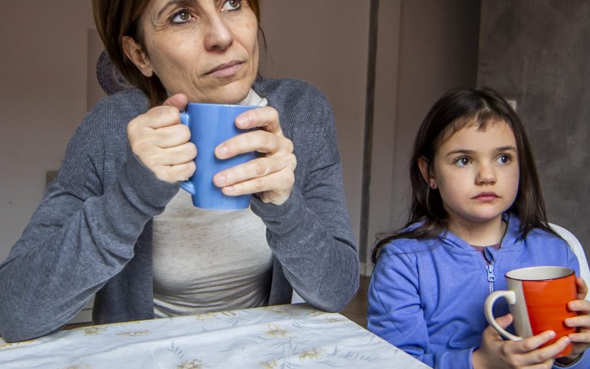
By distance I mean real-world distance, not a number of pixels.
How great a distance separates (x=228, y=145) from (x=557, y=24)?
2.44m

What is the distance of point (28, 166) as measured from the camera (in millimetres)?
3302

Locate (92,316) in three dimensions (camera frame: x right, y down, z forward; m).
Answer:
(-0.38, 0.25, 1.12)

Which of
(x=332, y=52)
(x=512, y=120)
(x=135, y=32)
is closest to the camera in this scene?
(x=135, y=32)

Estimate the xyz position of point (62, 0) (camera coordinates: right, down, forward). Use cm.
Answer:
(-129, -102, 325)

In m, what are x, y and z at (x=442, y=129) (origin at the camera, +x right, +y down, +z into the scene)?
(0.30, -0.11, 1.22)

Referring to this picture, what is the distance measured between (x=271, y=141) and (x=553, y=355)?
0.50 meters

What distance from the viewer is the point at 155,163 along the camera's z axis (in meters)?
0.65

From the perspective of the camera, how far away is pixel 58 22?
326 centimetres

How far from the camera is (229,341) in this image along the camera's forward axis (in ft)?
2.34

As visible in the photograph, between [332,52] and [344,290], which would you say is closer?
[344,290]

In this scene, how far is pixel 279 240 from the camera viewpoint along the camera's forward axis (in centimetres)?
77

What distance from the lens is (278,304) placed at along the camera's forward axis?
1.08 m

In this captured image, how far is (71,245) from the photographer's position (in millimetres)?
731

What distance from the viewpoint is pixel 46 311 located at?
72cm

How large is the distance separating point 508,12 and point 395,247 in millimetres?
2144

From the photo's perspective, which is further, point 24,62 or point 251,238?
point 24,62

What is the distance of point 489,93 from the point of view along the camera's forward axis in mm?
1242

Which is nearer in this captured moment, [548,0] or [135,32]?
[135,32]

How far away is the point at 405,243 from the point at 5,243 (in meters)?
2.85

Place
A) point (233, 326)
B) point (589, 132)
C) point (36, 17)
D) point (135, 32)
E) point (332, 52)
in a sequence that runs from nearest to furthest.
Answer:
point (233, 326) < point (135, 32) < point (589, 132) < point (36, 17) < point (332, 52)

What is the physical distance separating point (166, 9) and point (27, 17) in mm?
2719

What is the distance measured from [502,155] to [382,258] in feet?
1.02
